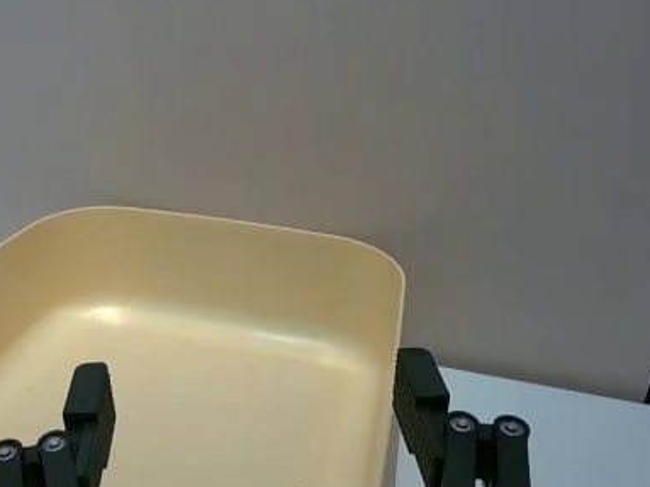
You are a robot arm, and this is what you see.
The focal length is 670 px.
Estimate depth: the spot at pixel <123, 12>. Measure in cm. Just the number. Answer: 38.5
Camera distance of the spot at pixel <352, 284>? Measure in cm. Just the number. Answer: 42.7
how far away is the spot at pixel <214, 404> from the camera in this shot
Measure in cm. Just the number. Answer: 39.4
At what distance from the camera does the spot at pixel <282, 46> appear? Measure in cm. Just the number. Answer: 37.8
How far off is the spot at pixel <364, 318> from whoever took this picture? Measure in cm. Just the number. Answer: 42.8
